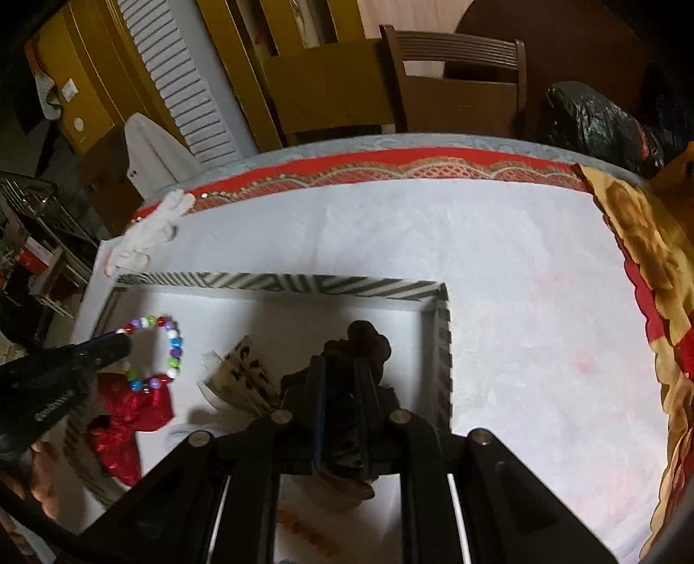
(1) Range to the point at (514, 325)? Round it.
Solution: 6 inches
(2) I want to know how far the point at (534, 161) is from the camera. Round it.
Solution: 10 inches
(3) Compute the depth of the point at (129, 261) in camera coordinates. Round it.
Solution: 12 inches
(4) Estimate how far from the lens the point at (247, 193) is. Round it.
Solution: 12 inches
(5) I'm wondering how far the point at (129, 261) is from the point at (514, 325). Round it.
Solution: 18 inches
